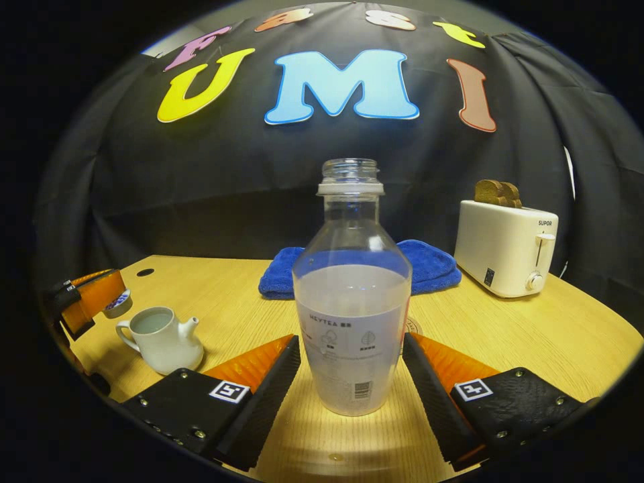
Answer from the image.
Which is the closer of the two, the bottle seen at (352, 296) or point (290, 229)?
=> bottle seen at (352, 296)
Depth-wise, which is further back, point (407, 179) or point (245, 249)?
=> point (245, 249)
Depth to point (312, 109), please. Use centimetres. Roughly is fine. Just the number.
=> 39
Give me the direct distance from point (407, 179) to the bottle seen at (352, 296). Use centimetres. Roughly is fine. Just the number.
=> 42
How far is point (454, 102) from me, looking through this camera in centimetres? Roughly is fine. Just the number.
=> 36
